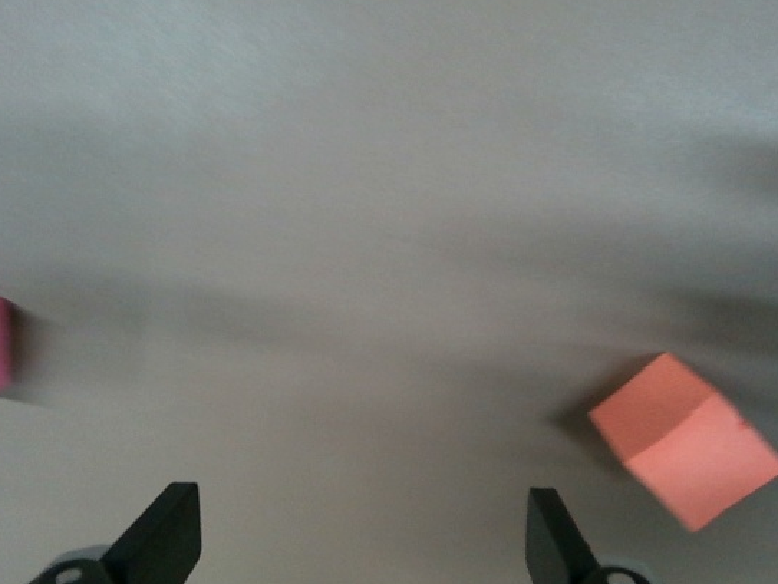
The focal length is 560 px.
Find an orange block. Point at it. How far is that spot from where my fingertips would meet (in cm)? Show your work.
Where the fingertips would meet: pixel (364, 519), depth ~ 16.4 cm
Orange block: pixel (679, 438), depth ~ 28.7 cm
Ahead = object depth - fingertip depth = 28.7 - 16.4 = 12.3 cm
Right of the fingertips ~ 15.6 cm
Down from the fingertips ~ 0.5 cm
Distance = sqrt(ahead**2 + right**2 + down**2) = sqrt(12.3**2 + 15.6**2 + 0.5**2) = 19.9 cm
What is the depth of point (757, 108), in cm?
29.3
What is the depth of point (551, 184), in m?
0.308
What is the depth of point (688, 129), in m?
0.297
